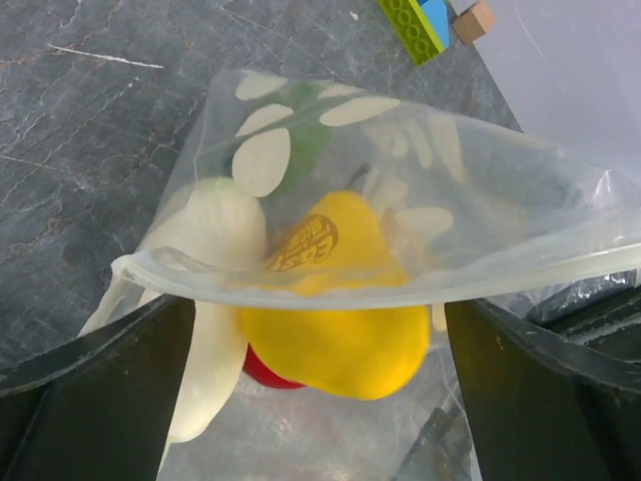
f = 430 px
I wonder if the spot at pixel (11, 321) is further away from the camera than the spot at pixel (125, 143).
No.
Does the spot at pixel (100, 260) or the spot at pixel (394, 48) sit farther from the camera?
The spot at pixel (394, 48).
Figure out whether the spot at pixel (623, 381) or the spot at pixel (445, 405) is nearer the camera.
The spot at pixel (623, 381).
From the camera, how far is the spot at pixel (338, 20)? Use centimeters.
39.9cm.
How far is the spot at pixel (100, 260) to the spot at pixel (394, 48)? Use centimeters.
33.6cm.
